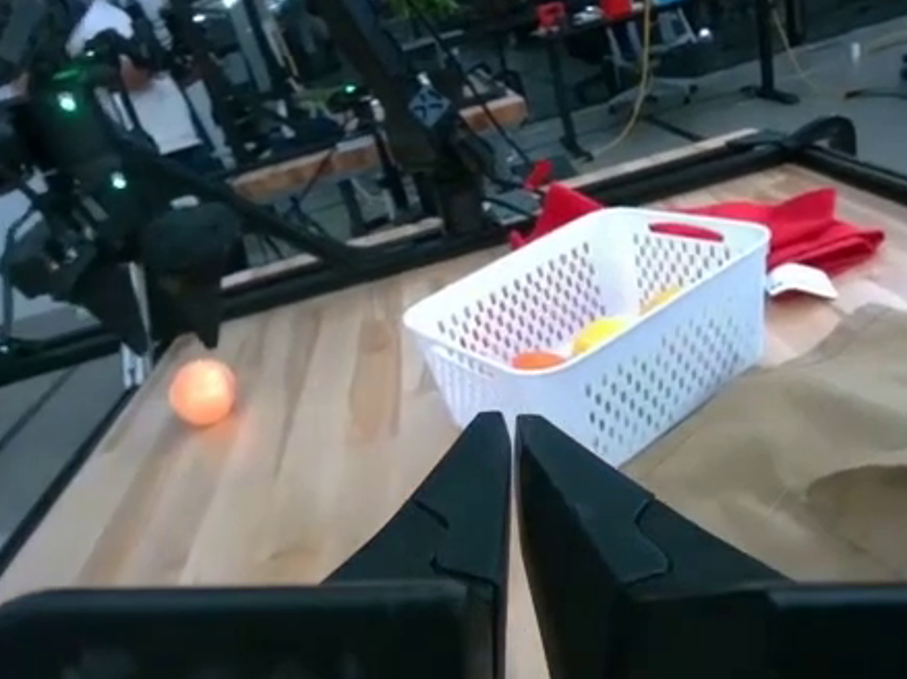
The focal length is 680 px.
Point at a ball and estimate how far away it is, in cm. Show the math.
Pixel: (201, 394)
Opposite edges: (168, 392), (235, 392)
Span in pixels = 235 - 168 = 67 px
Real span: about 5.4 cm
Depth = focal length * real span / span in pixels = 680 * 5.4 / 67 = 54.8 cm
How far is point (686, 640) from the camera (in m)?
0.045
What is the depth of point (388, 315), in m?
0.664
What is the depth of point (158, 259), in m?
0.456
